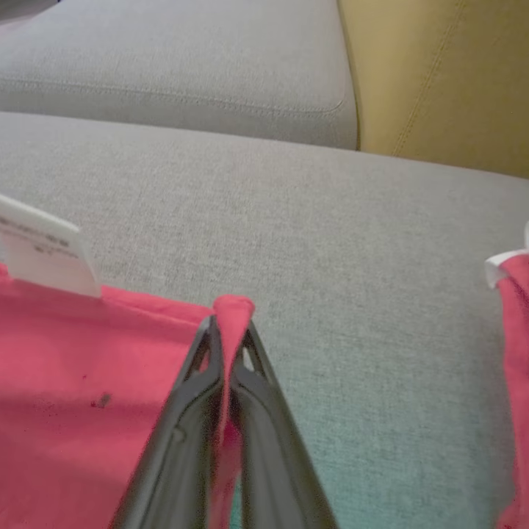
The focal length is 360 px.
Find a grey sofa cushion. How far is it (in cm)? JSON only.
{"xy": [228, 67], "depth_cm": 46.4}
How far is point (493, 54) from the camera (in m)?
0.328
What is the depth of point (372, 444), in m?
0.141
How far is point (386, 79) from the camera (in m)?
0.427
